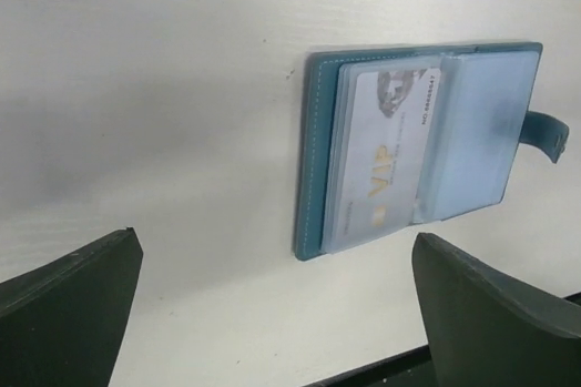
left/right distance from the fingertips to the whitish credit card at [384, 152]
right by 0.048 m
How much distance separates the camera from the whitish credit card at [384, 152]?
0.234 m
